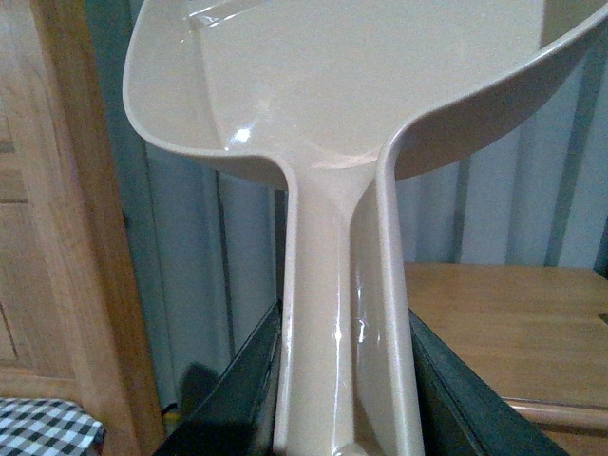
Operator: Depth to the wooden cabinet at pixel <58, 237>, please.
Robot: 0.393 m
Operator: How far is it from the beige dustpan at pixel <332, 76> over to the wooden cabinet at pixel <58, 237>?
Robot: 0.347 m
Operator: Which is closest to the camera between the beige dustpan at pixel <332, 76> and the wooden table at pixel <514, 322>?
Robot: The beige dustpan
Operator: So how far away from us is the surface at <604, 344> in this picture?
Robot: 0.528 m
